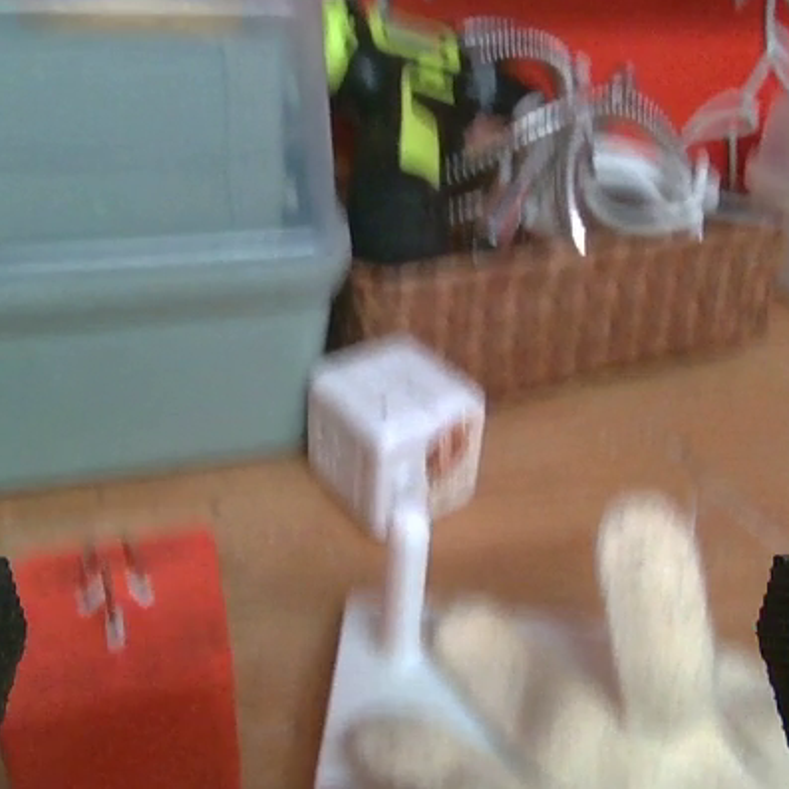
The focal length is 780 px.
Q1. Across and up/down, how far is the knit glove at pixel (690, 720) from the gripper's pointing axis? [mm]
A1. Right: 89 mm / down: 132 mm.

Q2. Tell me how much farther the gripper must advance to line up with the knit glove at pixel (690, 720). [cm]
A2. 8.3 cm.

